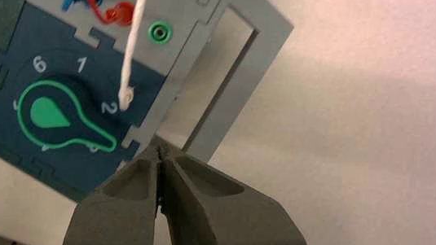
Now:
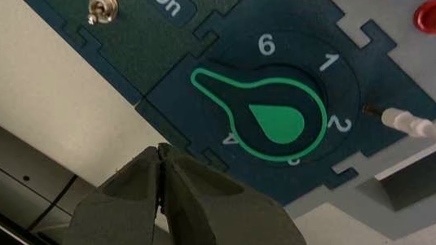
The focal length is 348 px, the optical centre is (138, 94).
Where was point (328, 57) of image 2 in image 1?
[80, 61]
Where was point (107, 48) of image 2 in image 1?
out of view
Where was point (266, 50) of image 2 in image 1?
[41, 68]
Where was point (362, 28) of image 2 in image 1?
[90, 35]
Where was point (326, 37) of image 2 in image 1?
[72, 47]
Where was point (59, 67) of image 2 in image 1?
out of view
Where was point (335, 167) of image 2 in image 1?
[123, 143]
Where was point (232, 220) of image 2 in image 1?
on the gripper
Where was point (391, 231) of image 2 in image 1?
hidden
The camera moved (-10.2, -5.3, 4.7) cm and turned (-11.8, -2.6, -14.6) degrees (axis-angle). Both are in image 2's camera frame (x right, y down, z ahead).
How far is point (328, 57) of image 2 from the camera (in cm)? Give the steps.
Match in image 1: (80, 61)
Lens distortion: small
With the camera's turn undone = (80, 61) rotated by (11.8, 2.6, 14.6) degrees = (114, -25)
Shift in x = 114 − 328 = -214 px
Pixels from centre = 114 − 138 = -24 px
Depth = (focal length × move right − pixels from centre × move ahead) / shift = (348 × (-10.2) − (-24) × 4.7) / (-214) = (-3549.6 − (-112.8)) / (-214) = -3436.8 / (-214) = 16.1 cm
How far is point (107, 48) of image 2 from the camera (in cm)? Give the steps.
Match in image 1: out of view, so can't triangulate
Depth ≈ 19.5 cm
